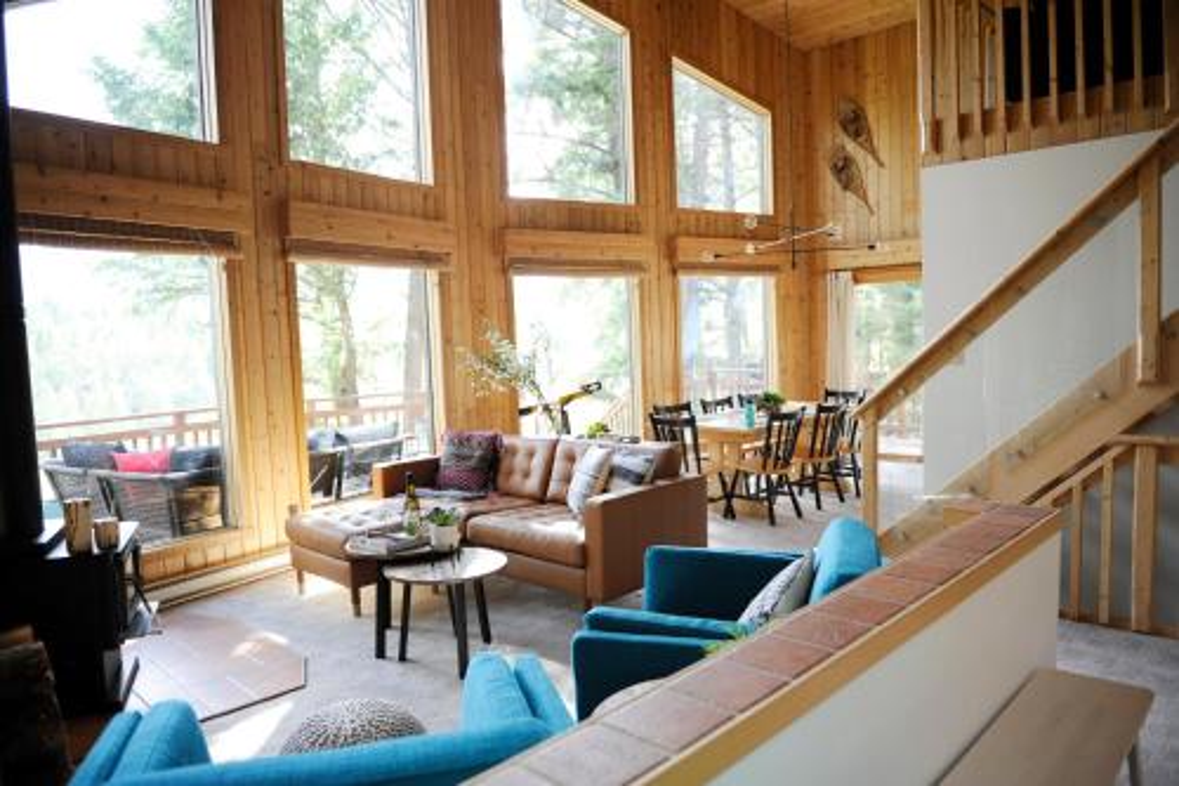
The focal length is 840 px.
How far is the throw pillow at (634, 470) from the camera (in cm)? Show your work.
Endpoints: (609, 470), (654, 470)
Real size ≈ 25.5 cm
Size in the image = 654 - 609 = 45 px
Depth = focal length × real size / size in the image = 840 × 25.5 / 45 = 476.0 cm
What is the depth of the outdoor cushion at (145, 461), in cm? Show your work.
Endpoints: (113, 464), (170, 460)
Real size ≈ 33.1 cm
Size in the image = √((170 - 113)² + (464 - 460)²) = 57 px
Depth = focal length × real size / size in the image = 840 × 33.1 / 57 = 487.8 cm
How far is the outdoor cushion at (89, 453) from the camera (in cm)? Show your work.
Endpoints: (61, 448), (126, 450)
Real size ≈ 36.9 cm
Size in the image = √((126 - 61)² + (450 - 448)²) = 65 px
Depth = focal length × real size / size in the image = 840 × 36.9 / 65 = 476.9 cm
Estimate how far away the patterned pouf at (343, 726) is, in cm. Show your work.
Endpoints: (280, 750), (423, 724)
Real size ≈ 34.2 cm
Size in the image = √((423 - 280)² + (750 - 724)²) = 145 px
Depth = focal length × real size / size in the image = 840 × 34.2 / 145 = 198.1 cm
